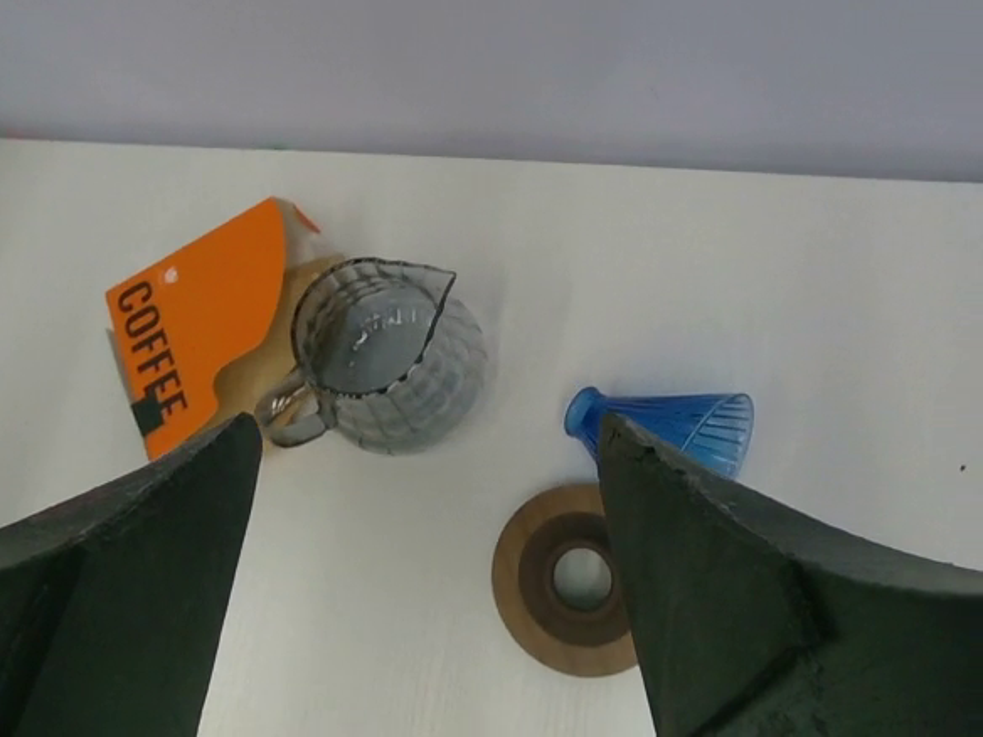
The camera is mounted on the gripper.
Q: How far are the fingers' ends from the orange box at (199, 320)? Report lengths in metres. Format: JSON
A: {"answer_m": 0.289}
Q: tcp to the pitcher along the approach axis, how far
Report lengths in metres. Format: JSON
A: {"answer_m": 0.185}
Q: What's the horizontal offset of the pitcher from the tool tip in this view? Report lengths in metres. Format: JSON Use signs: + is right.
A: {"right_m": -0.031}
